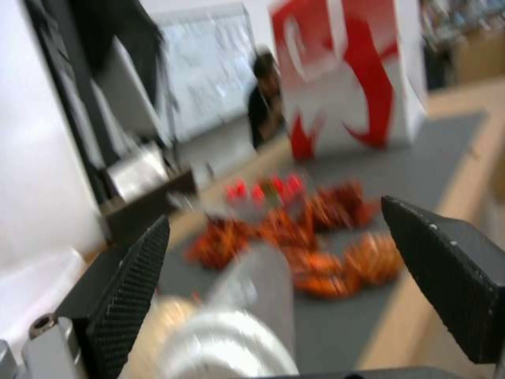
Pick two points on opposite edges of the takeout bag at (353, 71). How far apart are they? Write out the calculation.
True span ≈ 32.8 cm
Edge pixels: (281, 81), (423, 62)
Span in the image = √((423 − 281)² + (81 − 62)²) = 143 px
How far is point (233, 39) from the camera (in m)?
3.262
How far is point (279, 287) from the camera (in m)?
0.206
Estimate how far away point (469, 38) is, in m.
1.523
